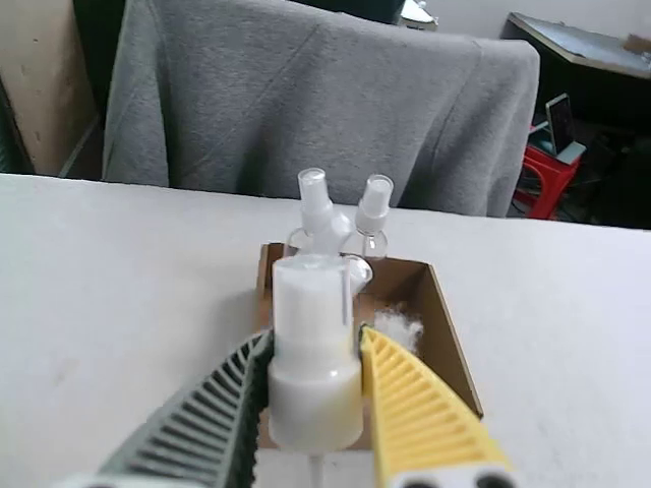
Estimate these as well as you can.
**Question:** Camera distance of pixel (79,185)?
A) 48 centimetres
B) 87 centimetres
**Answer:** A

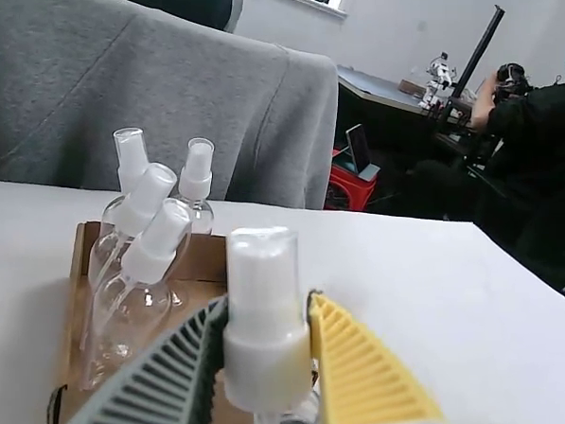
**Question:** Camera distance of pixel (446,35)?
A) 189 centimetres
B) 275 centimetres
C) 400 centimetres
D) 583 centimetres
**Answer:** B

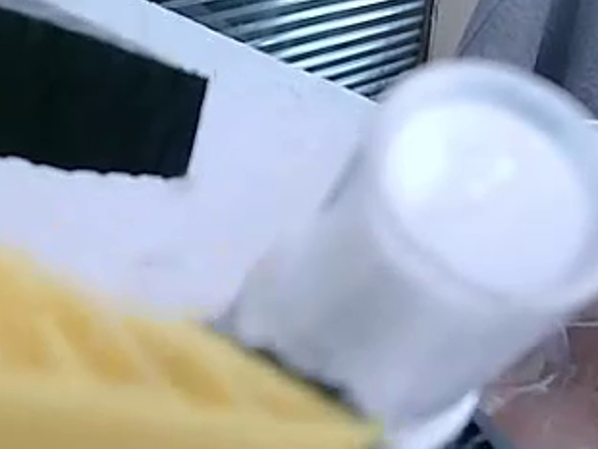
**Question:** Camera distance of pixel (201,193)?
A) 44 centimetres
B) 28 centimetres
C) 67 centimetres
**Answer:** A

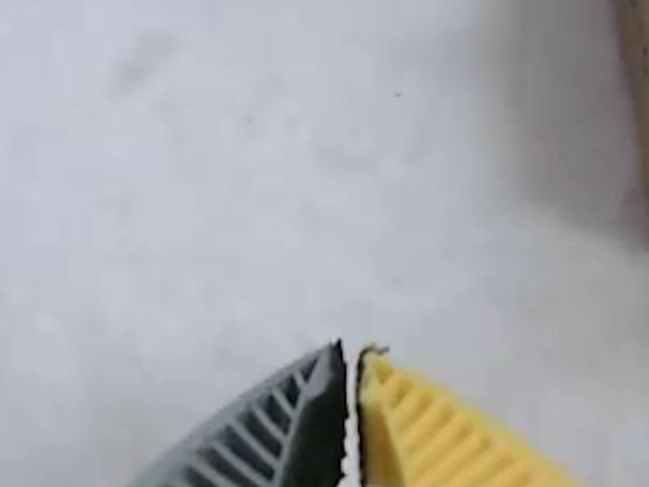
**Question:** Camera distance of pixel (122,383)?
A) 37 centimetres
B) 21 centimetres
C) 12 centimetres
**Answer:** B

